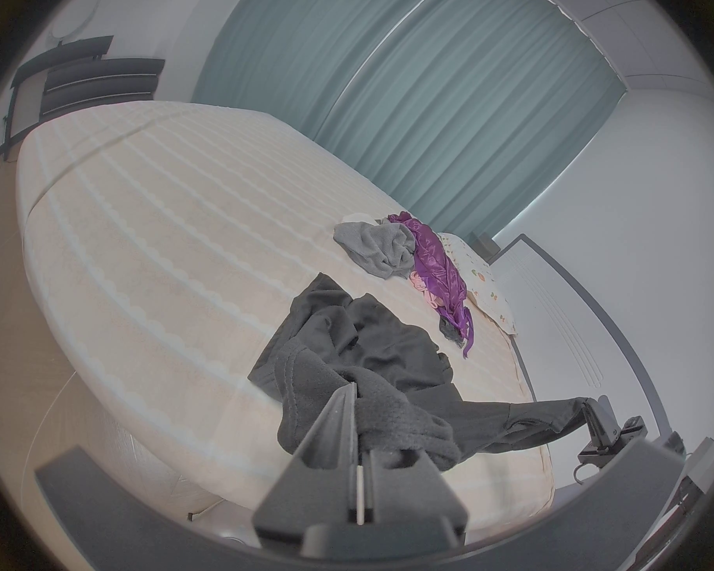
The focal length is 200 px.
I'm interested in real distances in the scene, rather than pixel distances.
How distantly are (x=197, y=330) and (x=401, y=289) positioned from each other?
1.462ft

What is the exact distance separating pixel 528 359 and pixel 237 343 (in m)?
1.058

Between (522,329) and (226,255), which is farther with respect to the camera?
(522,329)

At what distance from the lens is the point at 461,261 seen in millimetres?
951

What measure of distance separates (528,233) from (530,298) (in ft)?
2.027

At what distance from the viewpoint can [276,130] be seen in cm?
89.2

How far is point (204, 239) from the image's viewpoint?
0.270 metres

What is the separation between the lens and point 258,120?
0.866 m

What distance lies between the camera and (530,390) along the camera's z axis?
0.609 m

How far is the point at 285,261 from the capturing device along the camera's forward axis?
0.347m

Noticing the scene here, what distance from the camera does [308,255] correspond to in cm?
39.1

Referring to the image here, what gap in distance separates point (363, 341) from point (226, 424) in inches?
8.55

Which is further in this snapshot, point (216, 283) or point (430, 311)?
point (430, 311)

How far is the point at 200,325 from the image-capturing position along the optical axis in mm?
200

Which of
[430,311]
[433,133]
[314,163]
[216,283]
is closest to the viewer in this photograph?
[216,283]

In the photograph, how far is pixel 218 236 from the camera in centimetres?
29.0

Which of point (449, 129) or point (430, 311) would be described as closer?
point (430, 311)

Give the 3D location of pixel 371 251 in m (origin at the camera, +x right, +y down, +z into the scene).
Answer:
(0.032, -0.078, 0.454)

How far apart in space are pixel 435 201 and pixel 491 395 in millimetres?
1473

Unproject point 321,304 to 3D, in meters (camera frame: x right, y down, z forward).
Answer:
(-0.054, 0.029, 0.305)

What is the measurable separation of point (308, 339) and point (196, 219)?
0.279 m

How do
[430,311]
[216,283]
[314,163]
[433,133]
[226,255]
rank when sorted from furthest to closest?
[433,133] > [314,163] > [430,311] > [226,255] > [216,283]

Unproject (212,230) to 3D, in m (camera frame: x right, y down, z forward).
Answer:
(-0.240, -0.092, 0.288)
